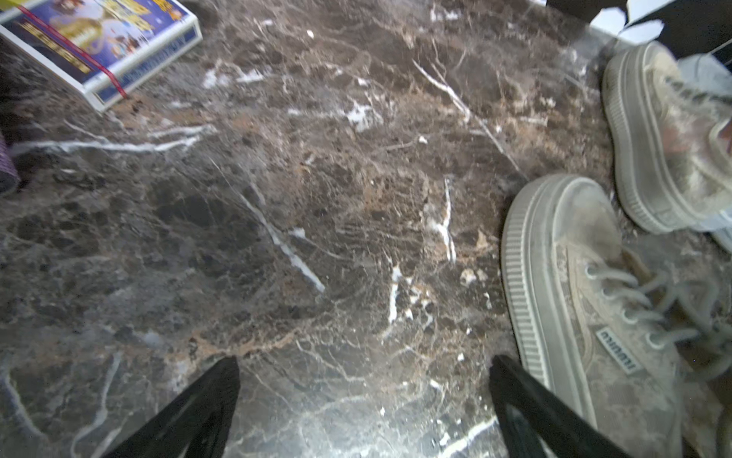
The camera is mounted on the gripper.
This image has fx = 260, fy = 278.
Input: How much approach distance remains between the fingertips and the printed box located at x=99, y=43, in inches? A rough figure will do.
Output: Close to 5 inches.
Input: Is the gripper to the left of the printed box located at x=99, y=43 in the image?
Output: no
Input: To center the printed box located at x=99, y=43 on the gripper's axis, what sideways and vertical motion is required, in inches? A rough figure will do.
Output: It's 6 inches left and 4 inches up in the gripper's frame.
